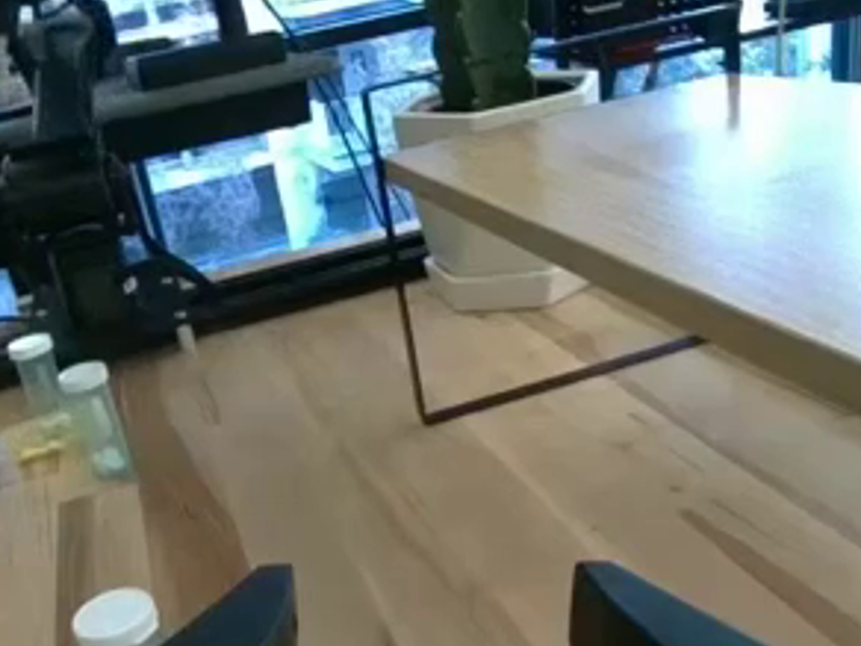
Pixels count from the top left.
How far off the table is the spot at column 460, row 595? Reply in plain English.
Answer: Relative to the table, the height of the spot at column 460, row 595 is 0.0cm.
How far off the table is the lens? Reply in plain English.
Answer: The lens's height over the table is 22.8cm.
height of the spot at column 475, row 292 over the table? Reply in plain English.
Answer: The spot at column 475, row 292 is 1.7cm above the table.
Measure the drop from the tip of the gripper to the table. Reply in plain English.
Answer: The tool tip's height over the table is 16.3cm.
